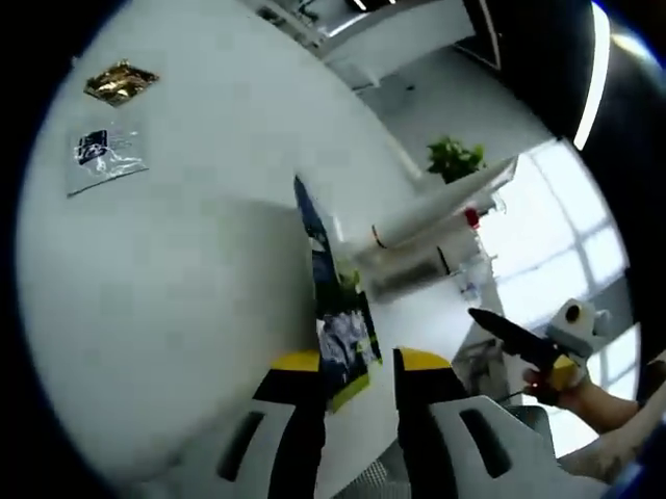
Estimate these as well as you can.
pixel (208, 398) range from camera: 7.0 cm.
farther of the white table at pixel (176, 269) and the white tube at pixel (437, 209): The white tube.
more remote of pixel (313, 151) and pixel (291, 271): Pixel (313, 151).
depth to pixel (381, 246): 21.6 cm.
